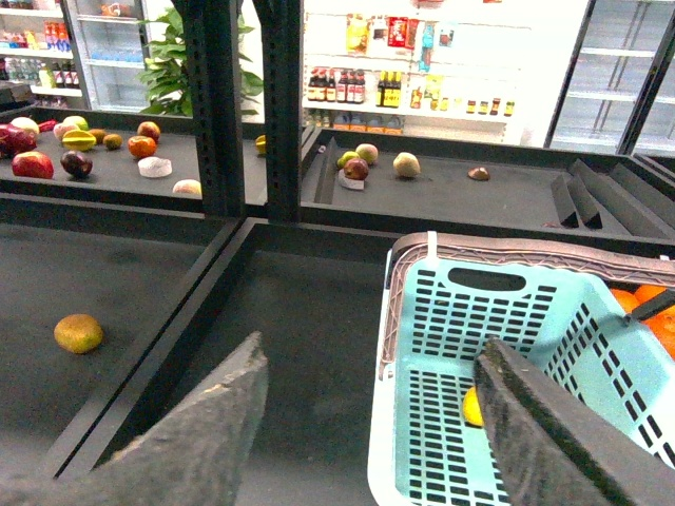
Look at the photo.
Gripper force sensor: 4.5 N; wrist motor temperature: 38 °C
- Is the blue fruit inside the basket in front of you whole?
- The fruit I can see in the basket isn't blue; it's yellow-orange.
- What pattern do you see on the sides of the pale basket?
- Rows of narrow slots
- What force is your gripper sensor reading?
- My gripper force sensor reads 4.5 N.
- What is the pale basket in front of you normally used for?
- Carrying shopping
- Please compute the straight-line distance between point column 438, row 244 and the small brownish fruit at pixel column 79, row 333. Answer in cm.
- about 56.3 centimetres
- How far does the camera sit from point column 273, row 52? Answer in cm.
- about 78.2 centimetres
